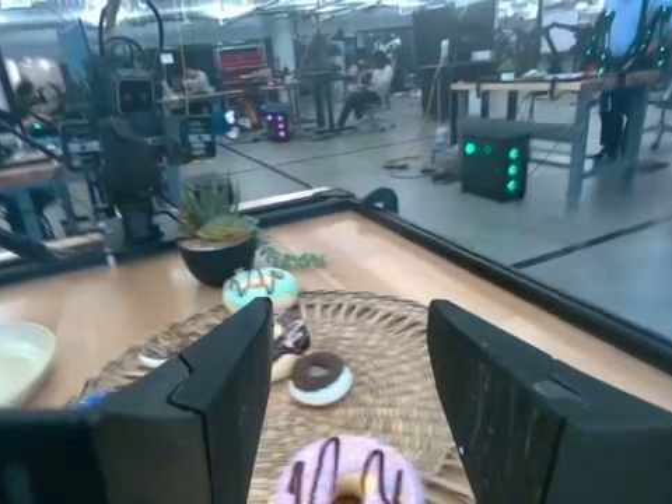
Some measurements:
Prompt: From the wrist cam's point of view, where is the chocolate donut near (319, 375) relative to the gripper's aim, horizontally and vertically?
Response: Pointing the fingers straight at the chocolate donut near (319, 375) calls for a shift of 0.001 m left and 0.166 m down.

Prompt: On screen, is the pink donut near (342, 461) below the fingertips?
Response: Yes.

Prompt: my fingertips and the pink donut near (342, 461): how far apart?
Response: The distance separating the pink donut near (342, 461) from the fingertips is 0.194 m.

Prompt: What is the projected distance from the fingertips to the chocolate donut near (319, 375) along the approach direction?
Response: Ignoring sideways offset, the chocolate donut near (319, 375) is ahead of the fingertips along the gripper's pointing direction by 0.212 m.

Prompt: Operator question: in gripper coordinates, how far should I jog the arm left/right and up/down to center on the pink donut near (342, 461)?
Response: The alignment correction needed for the pink donut near (342, 461) in the gripper's frame is 0.010 m right and 0.157 m down.

